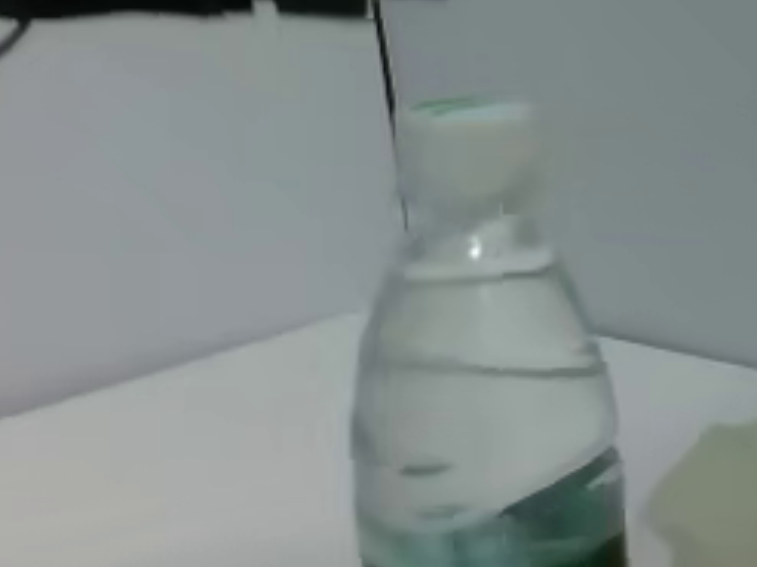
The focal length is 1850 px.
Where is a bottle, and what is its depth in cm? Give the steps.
Position in the image: (494, 513)
Endpoints: (351, 444), (616, 421)
Size in pixels = √((616 - 351)² + (444 - 421)²) = 266 px
True size ≈ 5.9 cm
Distance = focal length × true size / size in pixels = 1850 × 5.9 / 266 = 41.0 cm
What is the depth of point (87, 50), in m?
0.901
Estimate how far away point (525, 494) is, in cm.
39.5
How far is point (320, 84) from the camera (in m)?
0.974
